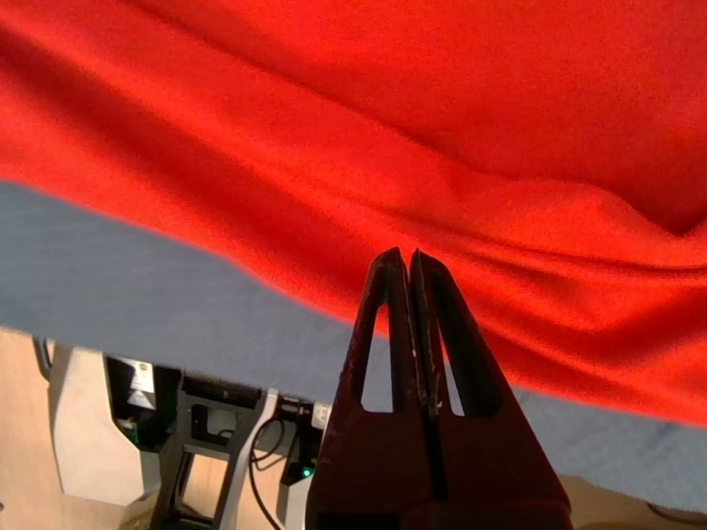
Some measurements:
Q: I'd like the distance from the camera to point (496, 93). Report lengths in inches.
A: 5.1 in
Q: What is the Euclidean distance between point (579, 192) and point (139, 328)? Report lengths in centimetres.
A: 18.1 cm
